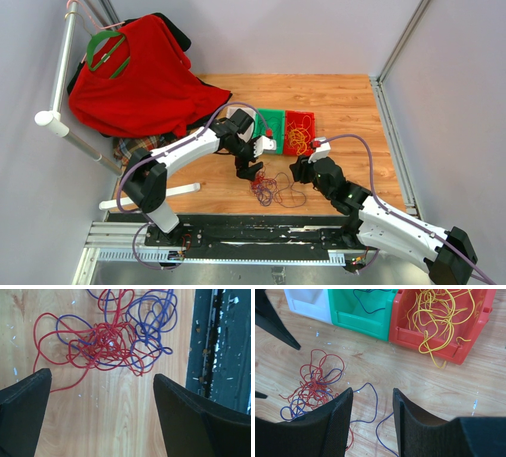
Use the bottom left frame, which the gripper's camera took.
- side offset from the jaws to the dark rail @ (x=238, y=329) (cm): 17.9 right
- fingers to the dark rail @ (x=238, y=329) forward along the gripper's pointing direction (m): 0.115
